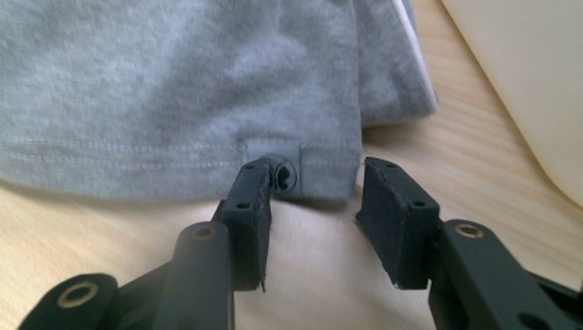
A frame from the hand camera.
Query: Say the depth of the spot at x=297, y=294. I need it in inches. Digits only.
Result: 3.9
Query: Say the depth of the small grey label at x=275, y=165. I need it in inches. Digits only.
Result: 3.7
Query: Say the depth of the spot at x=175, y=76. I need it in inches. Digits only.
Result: 4.1
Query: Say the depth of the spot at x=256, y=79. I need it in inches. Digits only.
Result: 3.7
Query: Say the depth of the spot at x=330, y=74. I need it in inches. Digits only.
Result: 3.6
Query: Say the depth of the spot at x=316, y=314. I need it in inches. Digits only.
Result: 3.8
